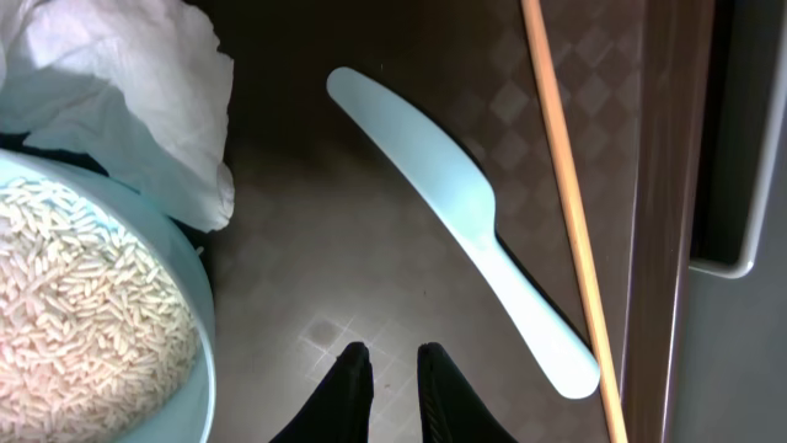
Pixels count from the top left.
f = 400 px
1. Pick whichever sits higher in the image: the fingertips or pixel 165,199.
Pixel 165,199
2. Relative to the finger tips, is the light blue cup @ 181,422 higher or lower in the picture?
Lower
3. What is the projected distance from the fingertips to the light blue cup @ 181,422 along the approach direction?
Around 1.7 cm
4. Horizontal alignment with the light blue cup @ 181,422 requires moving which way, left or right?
Left
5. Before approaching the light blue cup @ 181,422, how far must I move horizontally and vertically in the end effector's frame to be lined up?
7.0 cm to the left / 4.5 cm down
